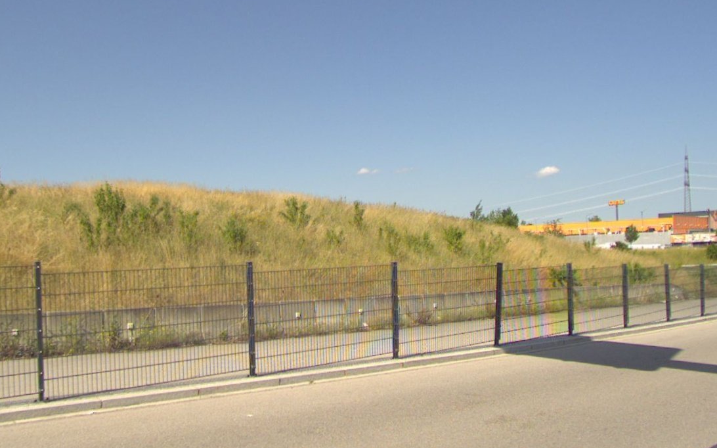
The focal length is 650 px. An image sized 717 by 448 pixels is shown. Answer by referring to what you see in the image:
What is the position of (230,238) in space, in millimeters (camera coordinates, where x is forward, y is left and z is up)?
(21383, 4294, -440)

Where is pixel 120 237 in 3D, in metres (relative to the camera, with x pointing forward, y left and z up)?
(18.71, 7.12, -0.37)

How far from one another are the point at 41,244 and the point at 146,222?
15.1 ft

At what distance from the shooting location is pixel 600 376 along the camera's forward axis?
878cm

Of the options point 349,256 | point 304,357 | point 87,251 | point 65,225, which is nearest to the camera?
point 304,357

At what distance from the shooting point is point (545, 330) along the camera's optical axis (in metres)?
14.6

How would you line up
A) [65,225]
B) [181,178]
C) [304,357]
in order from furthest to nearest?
[181,178]
[65,225]
[304,357]

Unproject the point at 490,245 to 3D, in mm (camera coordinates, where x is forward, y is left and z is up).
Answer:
(30126, -5733, -940)

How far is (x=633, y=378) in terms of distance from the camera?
8763 millimetres

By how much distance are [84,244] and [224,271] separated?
418cm

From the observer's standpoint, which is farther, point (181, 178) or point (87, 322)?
point (181, 178)

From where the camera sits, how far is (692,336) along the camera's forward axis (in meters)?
13.8

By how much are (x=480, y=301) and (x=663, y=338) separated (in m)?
6.58

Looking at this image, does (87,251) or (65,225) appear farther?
(65,225)

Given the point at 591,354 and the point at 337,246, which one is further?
the point at 337,246

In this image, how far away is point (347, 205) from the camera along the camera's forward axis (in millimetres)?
34612

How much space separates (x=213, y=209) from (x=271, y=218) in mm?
2679

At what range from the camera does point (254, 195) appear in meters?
30.4

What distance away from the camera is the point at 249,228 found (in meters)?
22.1

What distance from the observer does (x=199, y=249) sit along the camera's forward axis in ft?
66.8

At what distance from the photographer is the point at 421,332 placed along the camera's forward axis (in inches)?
570

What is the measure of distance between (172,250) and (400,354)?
11661 millimetres

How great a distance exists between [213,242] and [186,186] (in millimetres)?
9868
